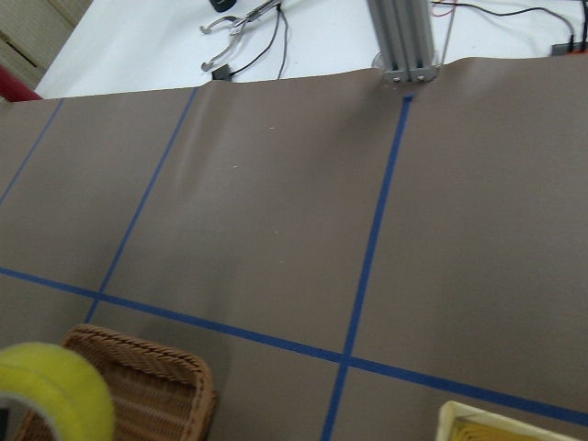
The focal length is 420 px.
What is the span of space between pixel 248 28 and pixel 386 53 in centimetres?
54.3

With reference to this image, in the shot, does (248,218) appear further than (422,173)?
Yes

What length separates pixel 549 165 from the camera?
1.493 ft

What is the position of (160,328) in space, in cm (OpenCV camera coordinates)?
(-17.9, 14.6, 56.6)

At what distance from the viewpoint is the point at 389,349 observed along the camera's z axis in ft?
1.43

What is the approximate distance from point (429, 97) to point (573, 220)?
0.761 feet

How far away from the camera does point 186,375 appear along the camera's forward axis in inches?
18.60

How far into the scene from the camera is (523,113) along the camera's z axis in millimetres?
494

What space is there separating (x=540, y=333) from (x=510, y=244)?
0.09 metres

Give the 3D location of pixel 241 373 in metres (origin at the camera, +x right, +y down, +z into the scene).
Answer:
(-0.061, 0.179, 0.491)

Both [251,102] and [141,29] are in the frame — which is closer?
[251,102]

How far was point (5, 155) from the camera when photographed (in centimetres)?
95.6

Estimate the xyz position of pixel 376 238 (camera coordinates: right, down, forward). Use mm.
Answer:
(96, 23, 499)

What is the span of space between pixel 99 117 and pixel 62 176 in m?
0.14

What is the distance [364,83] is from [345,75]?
0.121 feet

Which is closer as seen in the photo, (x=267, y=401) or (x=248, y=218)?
(x=267, y=401)

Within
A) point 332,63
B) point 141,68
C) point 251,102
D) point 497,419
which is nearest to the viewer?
point 497,419

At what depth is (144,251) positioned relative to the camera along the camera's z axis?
2.109ft

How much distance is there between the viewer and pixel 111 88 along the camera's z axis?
1.10 metres

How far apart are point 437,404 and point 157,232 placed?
0.45 meters

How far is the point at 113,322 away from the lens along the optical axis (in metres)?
0.60

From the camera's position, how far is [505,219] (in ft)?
1.47

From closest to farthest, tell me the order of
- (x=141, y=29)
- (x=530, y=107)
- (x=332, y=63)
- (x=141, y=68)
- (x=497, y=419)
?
(x=497, y=419), (x=530, y=107), (x=332, y=63), (x=141, y=68), (x=141, y=29)
